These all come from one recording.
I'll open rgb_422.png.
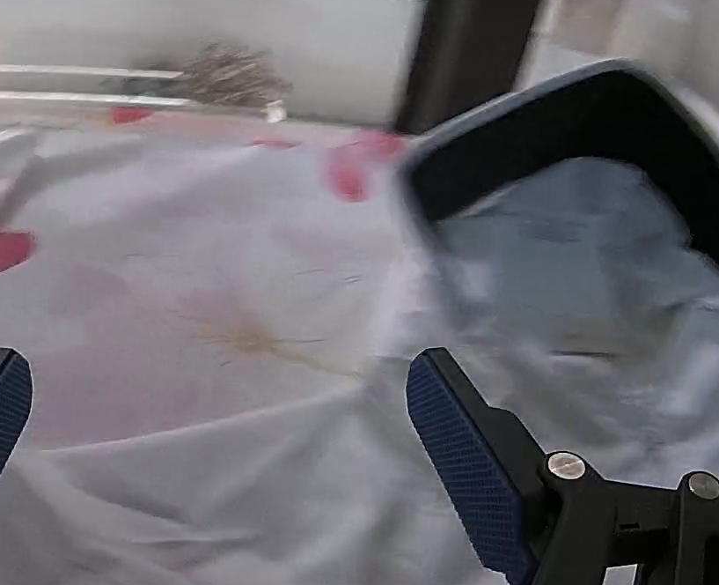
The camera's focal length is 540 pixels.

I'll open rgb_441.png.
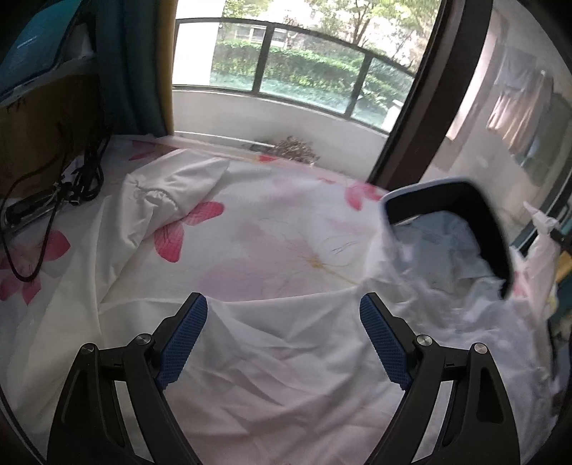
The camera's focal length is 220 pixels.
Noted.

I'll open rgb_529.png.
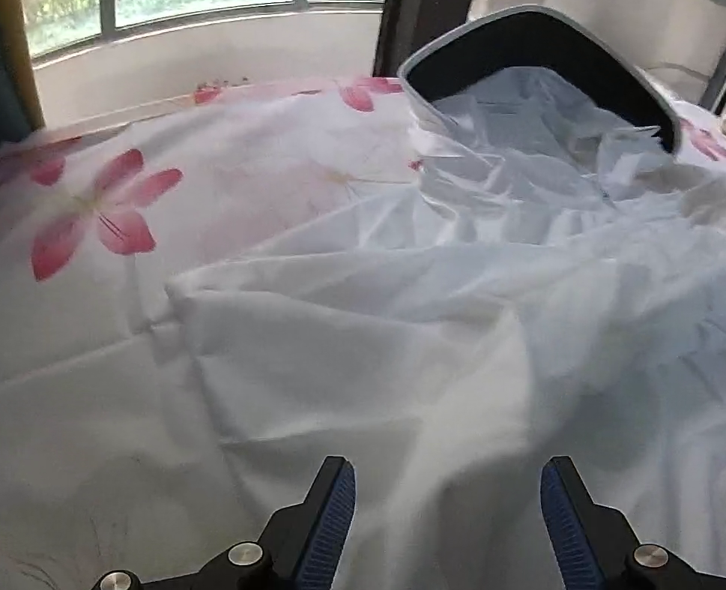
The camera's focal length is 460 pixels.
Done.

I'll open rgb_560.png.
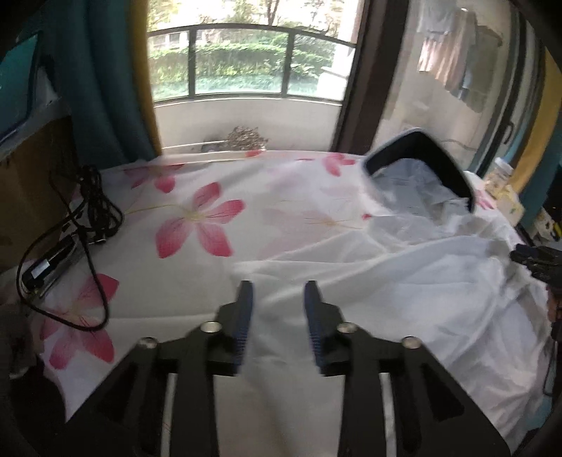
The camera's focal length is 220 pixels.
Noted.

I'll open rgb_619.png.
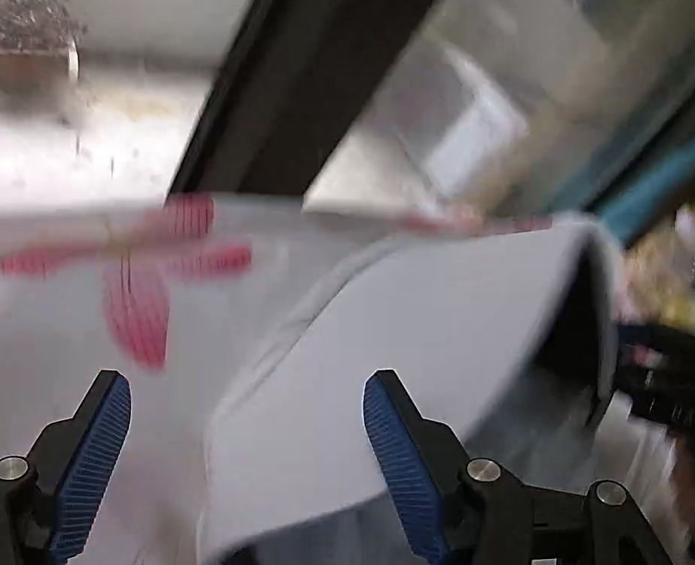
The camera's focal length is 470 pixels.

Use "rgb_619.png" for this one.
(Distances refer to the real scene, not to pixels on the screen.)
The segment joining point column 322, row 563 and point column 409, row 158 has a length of 2.080 m.
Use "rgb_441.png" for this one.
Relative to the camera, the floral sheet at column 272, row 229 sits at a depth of 0.204 m.
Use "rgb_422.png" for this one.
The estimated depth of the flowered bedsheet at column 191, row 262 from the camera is 0.214 m.
